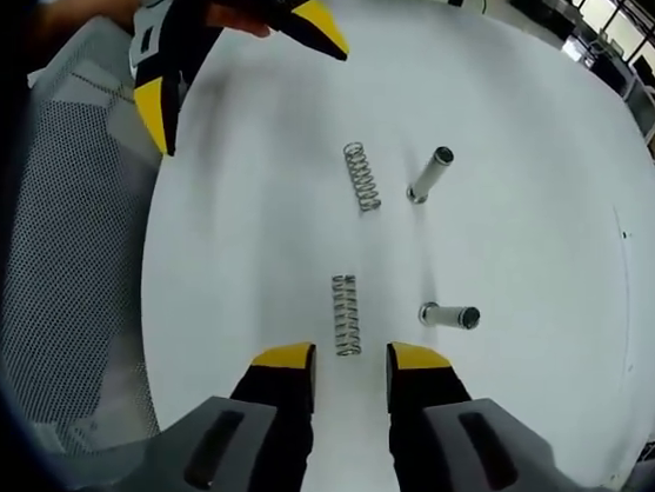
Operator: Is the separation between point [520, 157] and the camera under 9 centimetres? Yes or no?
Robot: no
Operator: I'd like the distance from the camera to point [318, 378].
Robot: 14.8 centimetres
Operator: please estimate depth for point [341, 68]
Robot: 21.0 centimetres
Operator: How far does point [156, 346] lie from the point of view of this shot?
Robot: 15.4 centimetres
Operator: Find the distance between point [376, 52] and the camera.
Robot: 21.8 centimetres
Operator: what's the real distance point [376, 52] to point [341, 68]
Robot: 5.6 centimetres
